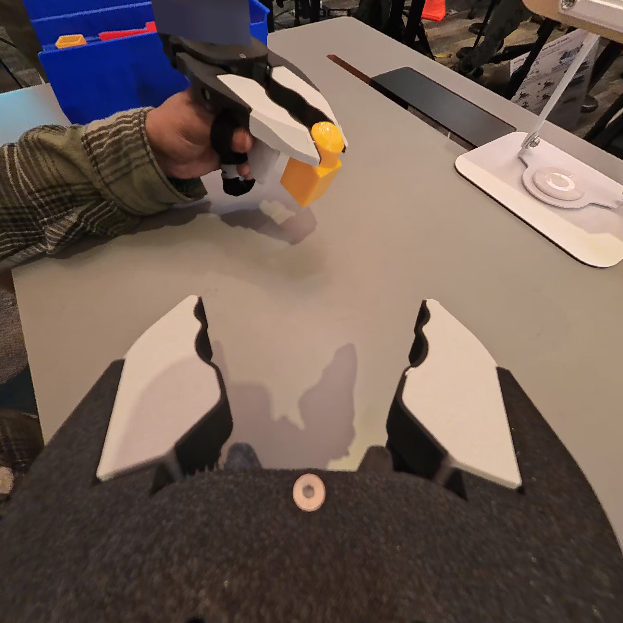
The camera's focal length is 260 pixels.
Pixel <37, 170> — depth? 0.236 metres from the camera.
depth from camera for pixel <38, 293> About 0.262 metres.
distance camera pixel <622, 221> About 0.319 metres.
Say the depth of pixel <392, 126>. Approximately 0.414 metres.
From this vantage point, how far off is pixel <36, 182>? I'd say 0.237 metres.
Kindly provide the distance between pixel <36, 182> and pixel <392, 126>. Around 0.453 metres.
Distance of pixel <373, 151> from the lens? Its depth is about 0.383 metres.
